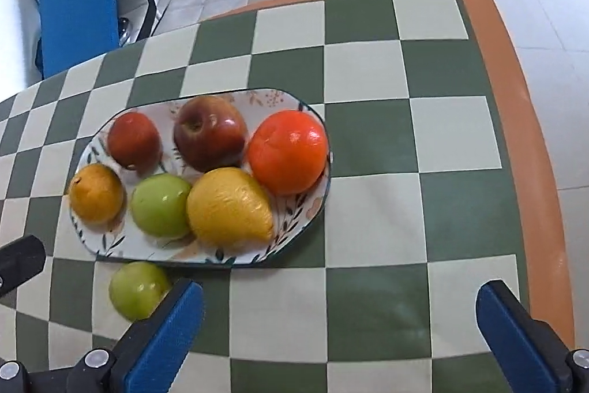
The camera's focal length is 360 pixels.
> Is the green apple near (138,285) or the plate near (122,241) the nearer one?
The green apple, I think.
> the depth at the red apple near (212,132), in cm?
It's about 26 centimetres away.
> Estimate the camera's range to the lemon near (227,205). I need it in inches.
Estimated at 9 inches.
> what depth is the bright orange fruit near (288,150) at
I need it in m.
The depth is 0.24 metres.
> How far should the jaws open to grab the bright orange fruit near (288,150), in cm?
6 centimetres or so.
